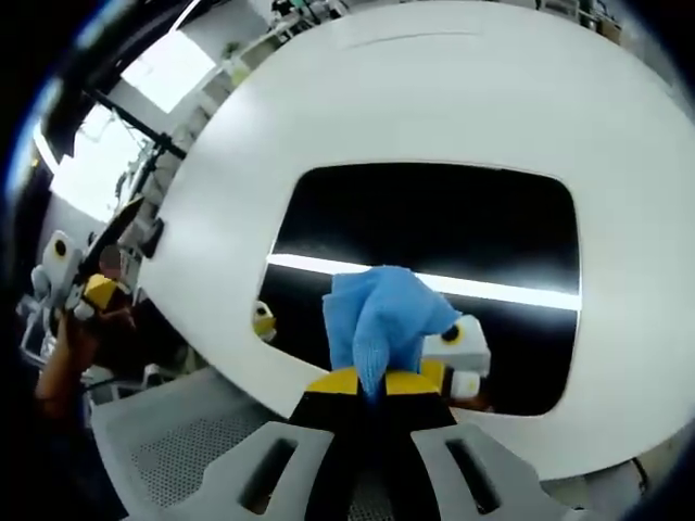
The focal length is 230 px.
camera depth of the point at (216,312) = 20.3cm
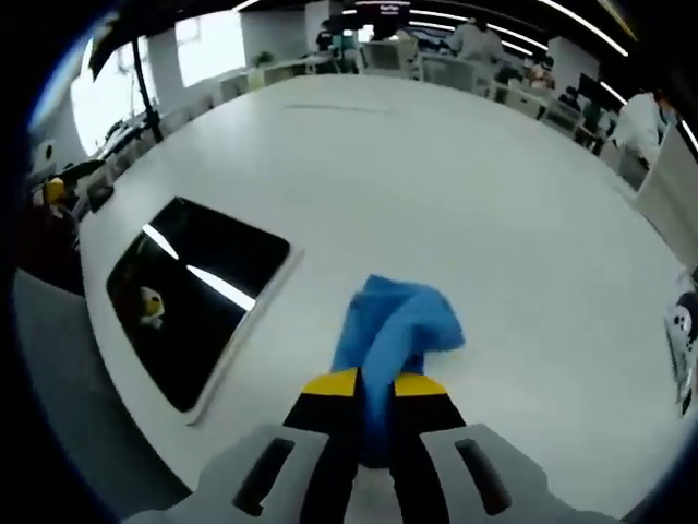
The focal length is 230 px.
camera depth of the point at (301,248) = 17.9cm
